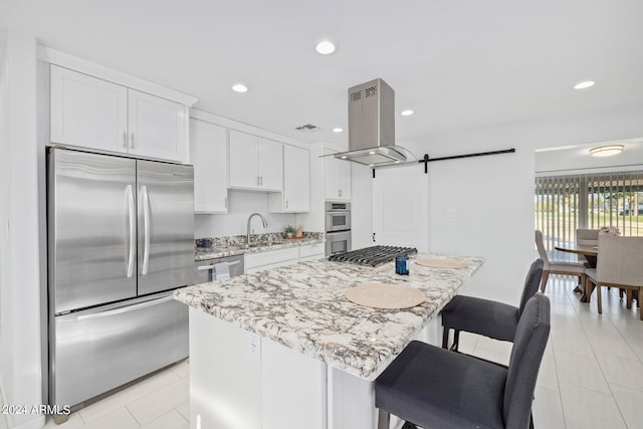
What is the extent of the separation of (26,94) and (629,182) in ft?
27.6

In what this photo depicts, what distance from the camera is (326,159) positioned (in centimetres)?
427

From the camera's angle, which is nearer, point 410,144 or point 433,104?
point 433,104

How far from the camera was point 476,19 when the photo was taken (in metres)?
1.59

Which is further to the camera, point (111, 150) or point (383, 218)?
point (383, 218)

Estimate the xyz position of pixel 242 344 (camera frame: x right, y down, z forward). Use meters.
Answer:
(-0.35, 0.57, 1.23)

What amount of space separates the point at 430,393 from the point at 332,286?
647mm

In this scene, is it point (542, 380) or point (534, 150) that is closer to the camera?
point (542, 380)

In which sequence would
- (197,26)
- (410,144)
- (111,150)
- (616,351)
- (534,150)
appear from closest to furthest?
(197,26), (111,150), (616,351), (534,150), (410,144)

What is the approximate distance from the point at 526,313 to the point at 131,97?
2858 millimetres

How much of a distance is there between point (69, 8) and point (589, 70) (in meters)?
3.50

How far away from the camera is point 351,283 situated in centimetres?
155

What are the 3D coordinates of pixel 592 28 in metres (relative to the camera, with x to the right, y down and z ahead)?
(1.61, -1.11, 1.67)

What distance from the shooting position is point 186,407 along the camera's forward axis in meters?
1.93

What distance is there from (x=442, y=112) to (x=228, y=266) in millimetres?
2818

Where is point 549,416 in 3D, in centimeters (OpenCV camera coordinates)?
(145, 129, 179)

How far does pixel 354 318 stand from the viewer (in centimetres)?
104

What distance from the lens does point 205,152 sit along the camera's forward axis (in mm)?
3018

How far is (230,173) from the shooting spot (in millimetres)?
3279

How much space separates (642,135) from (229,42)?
13.4 ft

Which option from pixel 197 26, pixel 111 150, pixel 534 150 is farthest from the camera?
pixel 534 150

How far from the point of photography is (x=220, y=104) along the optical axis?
2.84 metres

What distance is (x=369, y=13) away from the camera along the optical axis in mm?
1540
